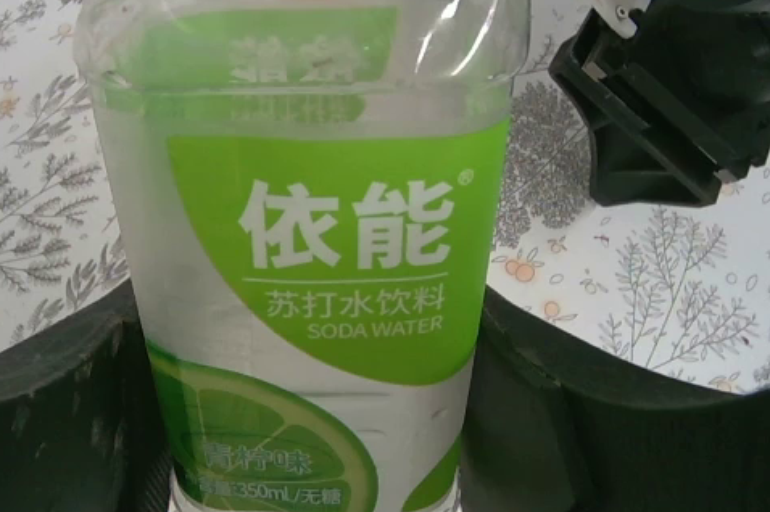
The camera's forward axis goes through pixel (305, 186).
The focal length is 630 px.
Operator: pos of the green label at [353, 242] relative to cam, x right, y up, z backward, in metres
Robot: [0.006, -0.007, -0.076]
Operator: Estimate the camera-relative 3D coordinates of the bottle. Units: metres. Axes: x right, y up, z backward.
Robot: [0.000, 0.017, -0.067]
